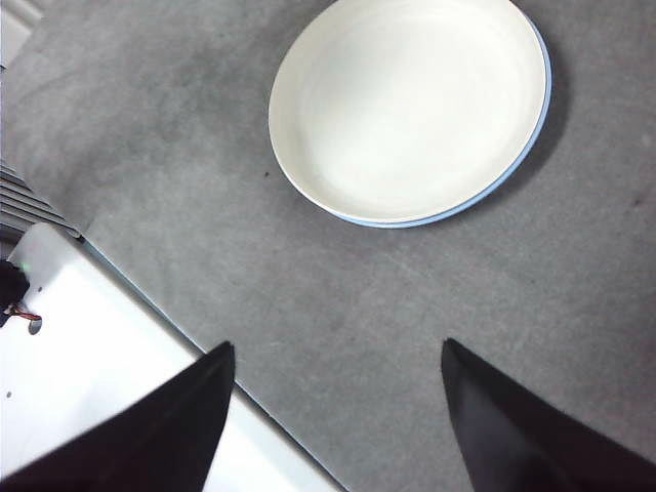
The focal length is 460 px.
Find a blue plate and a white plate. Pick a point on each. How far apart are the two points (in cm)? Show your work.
Blue plate: pixel (431, 113), depth ~ 35.5 cm
White plate: pixel (409, 103), depth ~ 36.5 cm
Difference in the image plane ~ 1.9 cm
Depth difference = 36.5 - 35.5 = 1.0 cm
Total distance = sqrt(difference in the image plane**2 + depth difference**2) = sqrt(1.9**2 + 1.0**2) = 2.1 cm
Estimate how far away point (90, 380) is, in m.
0.413
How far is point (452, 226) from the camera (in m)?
0.328
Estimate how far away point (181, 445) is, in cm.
9.0
